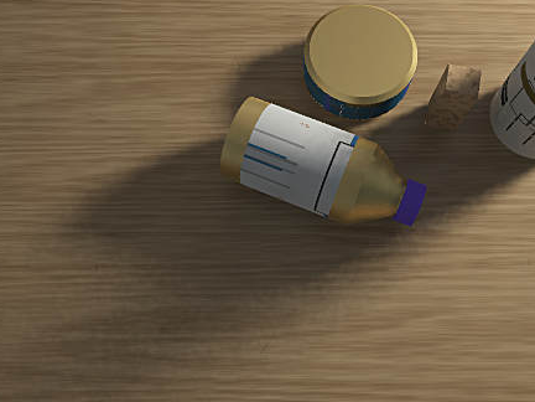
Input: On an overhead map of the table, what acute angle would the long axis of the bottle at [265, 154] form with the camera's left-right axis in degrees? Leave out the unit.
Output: 23
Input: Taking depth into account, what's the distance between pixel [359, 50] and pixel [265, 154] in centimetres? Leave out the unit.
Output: 11.4
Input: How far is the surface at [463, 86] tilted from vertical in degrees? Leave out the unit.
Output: 89
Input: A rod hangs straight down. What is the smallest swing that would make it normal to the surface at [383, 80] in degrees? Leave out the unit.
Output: 0
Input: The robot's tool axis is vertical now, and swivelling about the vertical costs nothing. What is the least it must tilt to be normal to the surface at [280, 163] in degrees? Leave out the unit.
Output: 31
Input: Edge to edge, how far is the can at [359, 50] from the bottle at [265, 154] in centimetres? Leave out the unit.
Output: 2.3
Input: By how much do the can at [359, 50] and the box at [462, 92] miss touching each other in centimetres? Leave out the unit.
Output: 1.9
